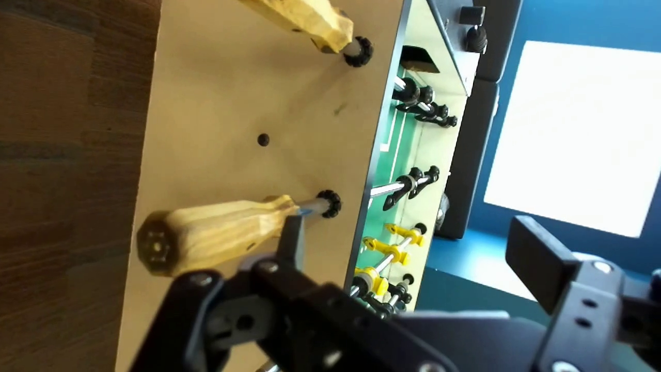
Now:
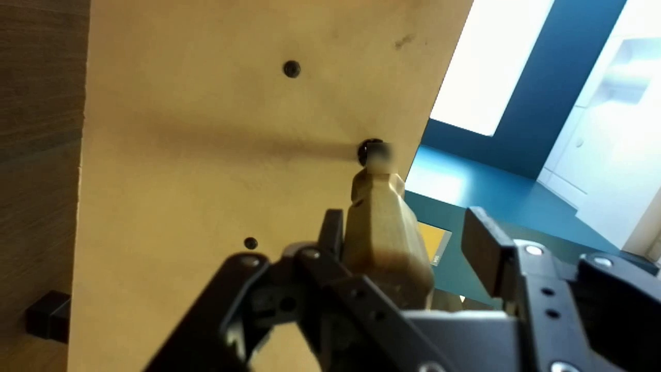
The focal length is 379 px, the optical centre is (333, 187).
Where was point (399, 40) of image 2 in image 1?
[337, 108]
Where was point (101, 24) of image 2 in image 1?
[152, 123]
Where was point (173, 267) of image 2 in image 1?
hidden
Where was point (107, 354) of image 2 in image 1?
out of view
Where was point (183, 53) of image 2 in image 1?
[196, 136]
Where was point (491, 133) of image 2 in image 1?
[637, 235]
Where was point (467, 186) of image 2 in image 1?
hidden
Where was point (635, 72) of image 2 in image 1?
out of view
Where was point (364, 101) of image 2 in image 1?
[316, 159]
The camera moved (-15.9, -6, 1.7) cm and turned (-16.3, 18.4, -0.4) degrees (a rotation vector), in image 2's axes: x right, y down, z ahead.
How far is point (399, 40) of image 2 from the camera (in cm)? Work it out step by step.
In image 1: (337, 108)
Lens distortion: small
Without the rotation = (337, 108) rotated by (16.3, -18.4, 0.4) degrees = (205, -25)
Parallax in x = 205 - 399 = -194 px
Pixels from centre = 205 - 333 = -128 px
Depth = (focal length × move right - pixels from centre × move ahead) / parallax = (379 × (-15.9) - (-128) × 1.7) / (-194) = (-6026.1 - (-217.6)) / (-194) = -5808.5 / (-194) = 29.9 cm
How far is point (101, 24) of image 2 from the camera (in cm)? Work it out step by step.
In image 1: (152, 123)
Lens distortion: small
Without the rotation = (152, 123) rotated by (16.3, -18.4, 0.4) degrees = (-68, -36)
Parallax in x = -68 - 101 = -169 px
Pixels from centre = -68 - 333 = -401 px
Depth = (focal length × move right - pixels from centre × move ahead) / parallax = (379 × (-15.9) - (-401) × 1.7) / (-169) = (-6026.1 - (-681.7)) / (-169) = -5344.4 / (-169) = 31.6 cm
